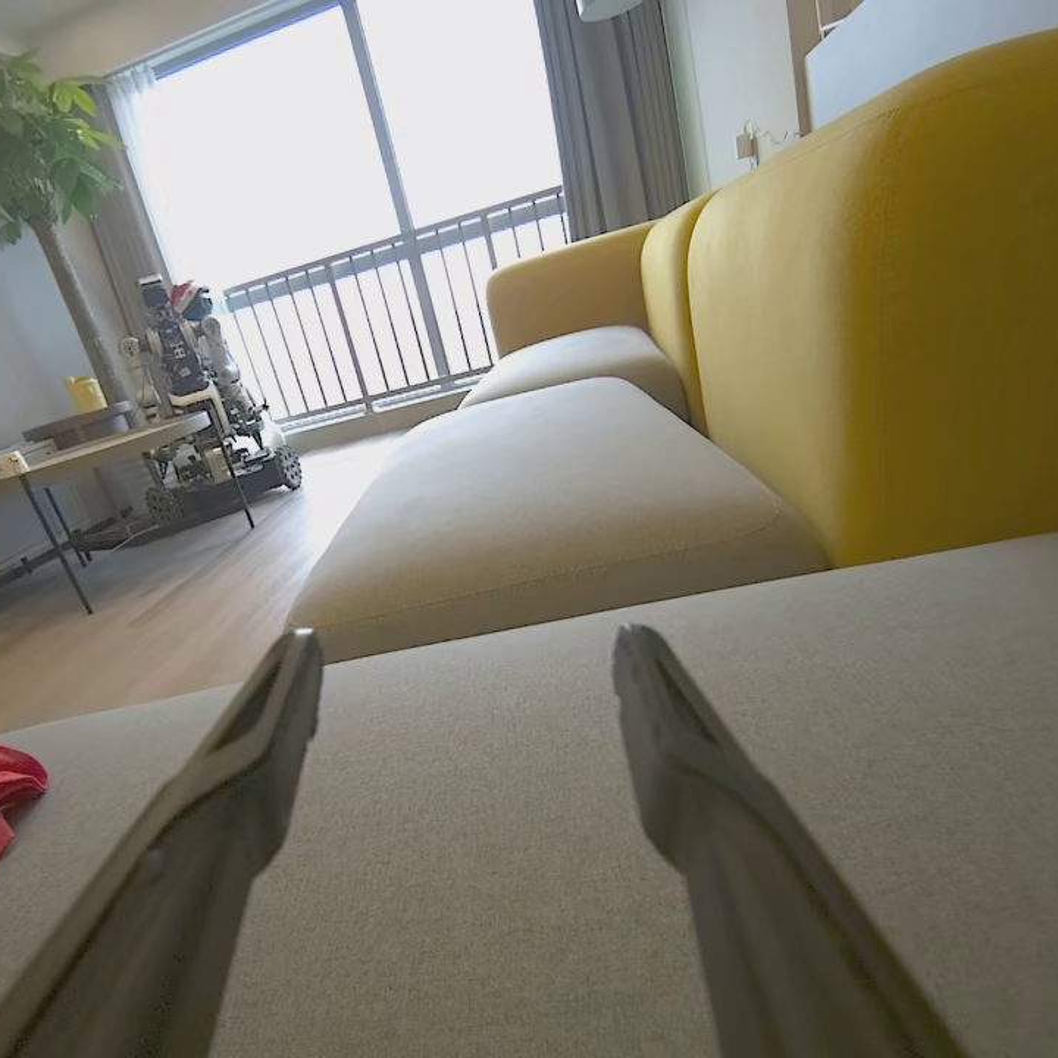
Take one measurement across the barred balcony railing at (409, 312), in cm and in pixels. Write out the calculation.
True size ≈ 73.6 cm
Opposite edges: (387, 239), (434, 391)
Size in the image = √((434 − 387)² + (391 − 239)²) = 159 px
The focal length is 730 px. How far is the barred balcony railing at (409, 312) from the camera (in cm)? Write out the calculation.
Distance = focal length × true size ÷ size in the image = 730 × 73.6 ÷ 159 = 337.9 cm
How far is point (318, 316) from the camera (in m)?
3.58
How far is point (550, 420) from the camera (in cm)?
125.3
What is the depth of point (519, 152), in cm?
318.8
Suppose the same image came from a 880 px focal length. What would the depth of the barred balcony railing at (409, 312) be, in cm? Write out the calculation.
Distance = focal length × true size ÷ size in the image = 880 × 73.6 ÷ 159 = 407.3 cm
